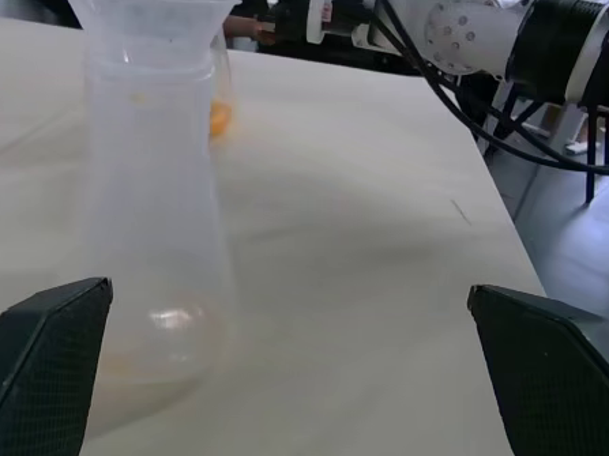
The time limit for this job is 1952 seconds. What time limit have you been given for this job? The time limit for this job is 1952 seconds.
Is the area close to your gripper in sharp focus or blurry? Somewhat blurry
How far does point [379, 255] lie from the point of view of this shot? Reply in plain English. Looks like 0.34 metres.
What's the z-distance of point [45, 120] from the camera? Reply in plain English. Roughly 0.46 metres from the viewpoint.
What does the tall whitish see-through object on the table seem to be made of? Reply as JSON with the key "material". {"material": "plastic"}
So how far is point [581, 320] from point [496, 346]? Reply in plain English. Just about 0.02 metres.
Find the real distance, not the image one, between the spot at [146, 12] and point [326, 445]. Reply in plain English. Close to 0.16 metres.
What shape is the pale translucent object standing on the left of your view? It is tall and roughly cylindrical, flaring outward at the top.
